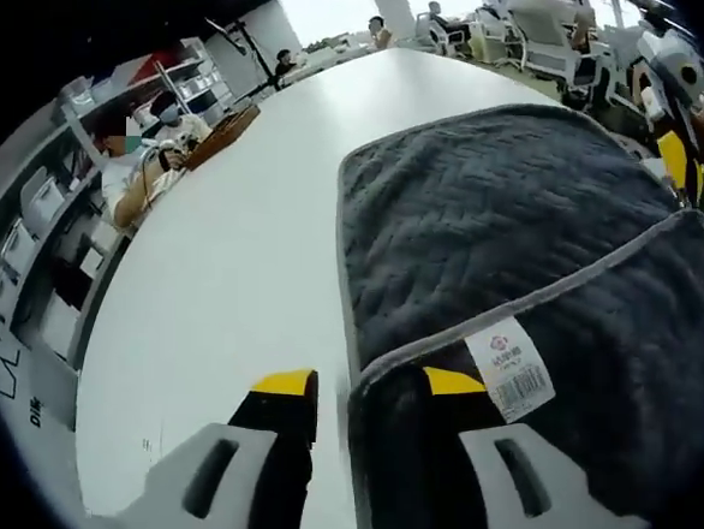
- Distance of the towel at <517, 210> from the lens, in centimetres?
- approx. 15.5 cm
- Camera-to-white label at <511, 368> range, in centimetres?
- approx. 10.1 cm
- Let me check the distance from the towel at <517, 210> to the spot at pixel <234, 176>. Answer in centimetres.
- approx. 50.0 cm
